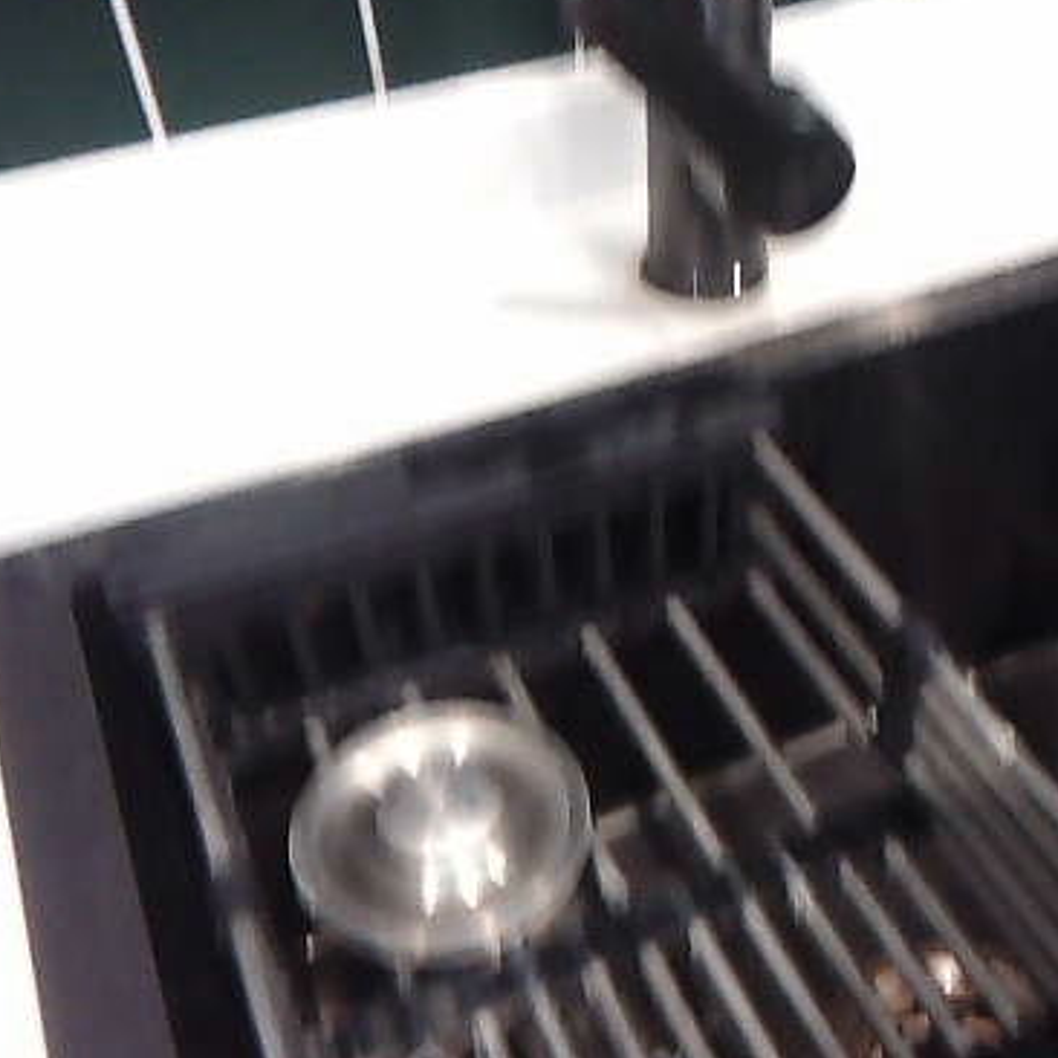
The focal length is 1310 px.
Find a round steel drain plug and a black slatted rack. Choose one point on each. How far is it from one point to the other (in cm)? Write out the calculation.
Round steel drain plug: at (437, 825), depth ≈ 37.5 cm
Black slatted rack: at (822, 845), depth ≈ 38.9 cm
Difference in the image plane ≈ 11.2 cm
Depth difference = 38.9 - 37.5 = 1.4 cm
Total distance = √(difference in the image plane² + depth difference²) = √(11.2² + 1.4²) = 11.3 cm
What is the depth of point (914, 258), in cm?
50.5
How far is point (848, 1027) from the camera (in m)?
0.36
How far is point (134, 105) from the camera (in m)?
0.44
